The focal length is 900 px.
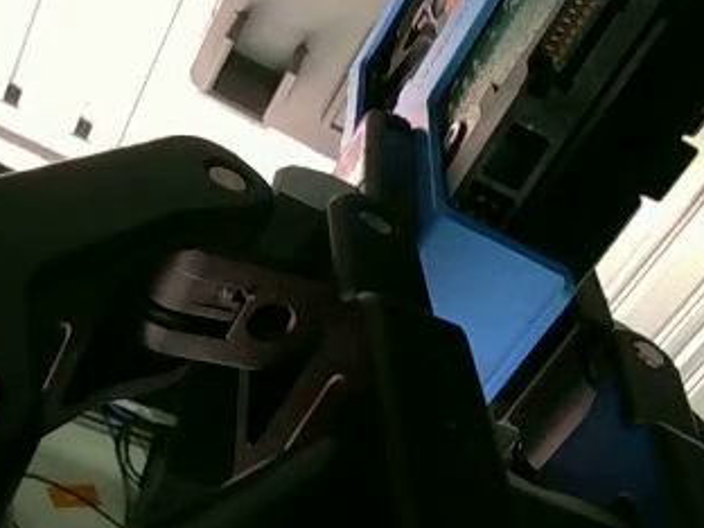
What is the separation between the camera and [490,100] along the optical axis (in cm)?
13.6

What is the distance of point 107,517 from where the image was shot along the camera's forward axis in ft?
5.249

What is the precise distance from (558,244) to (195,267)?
58 mm

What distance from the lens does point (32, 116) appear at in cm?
49.5

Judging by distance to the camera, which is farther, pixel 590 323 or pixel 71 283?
pixel 590 323

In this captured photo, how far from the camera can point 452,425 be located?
0.086 m

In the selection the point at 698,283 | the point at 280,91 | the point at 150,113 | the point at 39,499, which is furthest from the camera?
the point at 39,499

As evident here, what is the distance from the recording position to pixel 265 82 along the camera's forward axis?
0.458 metres

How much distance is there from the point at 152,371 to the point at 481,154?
0.185 ft

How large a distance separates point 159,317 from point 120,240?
0.053ft

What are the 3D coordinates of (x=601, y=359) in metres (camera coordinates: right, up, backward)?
(0.036, -0.014, -0.127)

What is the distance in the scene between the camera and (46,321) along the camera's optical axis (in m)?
0.090

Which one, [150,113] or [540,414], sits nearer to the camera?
[540,414]

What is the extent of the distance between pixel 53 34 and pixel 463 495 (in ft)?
1.470

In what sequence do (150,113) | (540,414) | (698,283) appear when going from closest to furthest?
(540,414) < (150,113) < (698,283)

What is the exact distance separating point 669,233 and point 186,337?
0.446 metres

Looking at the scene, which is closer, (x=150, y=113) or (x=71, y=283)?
(x=71, y=283)

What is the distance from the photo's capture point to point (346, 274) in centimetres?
10.5

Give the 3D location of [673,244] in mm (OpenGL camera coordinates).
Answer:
(188, 11, -511)

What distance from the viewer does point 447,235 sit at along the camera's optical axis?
132 millimetres

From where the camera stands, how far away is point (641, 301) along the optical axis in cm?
53.2

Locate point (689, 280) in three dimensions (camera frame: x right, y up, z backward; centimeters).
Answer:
(20.2, -1.0, -52.3)

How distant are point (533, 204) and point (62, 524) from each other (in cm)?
165.0
